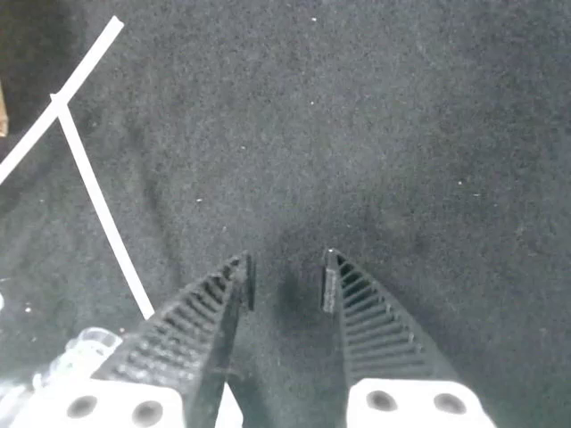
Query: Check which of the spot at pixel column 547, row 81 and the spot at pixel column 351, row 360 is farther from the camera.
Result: spot at pixel column 547, row 81
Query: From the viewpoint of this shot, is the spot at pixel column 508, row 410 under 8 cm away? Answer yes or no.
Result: no
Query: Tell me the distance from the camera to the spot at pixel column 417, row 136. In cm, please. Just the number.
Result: 13.7
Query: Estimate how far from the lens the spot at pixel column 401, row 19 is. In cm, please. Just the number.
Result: 14.0
